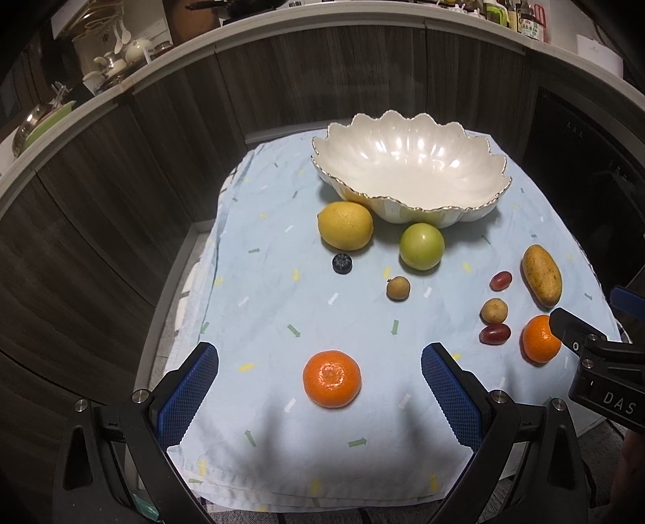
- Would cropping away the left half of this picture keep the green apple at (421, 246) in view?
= yes
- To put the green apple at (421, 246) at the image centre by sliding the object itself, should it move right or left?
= left
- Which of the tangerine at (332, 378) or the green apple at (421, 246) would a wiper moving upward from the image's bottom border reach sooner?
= the tangerine
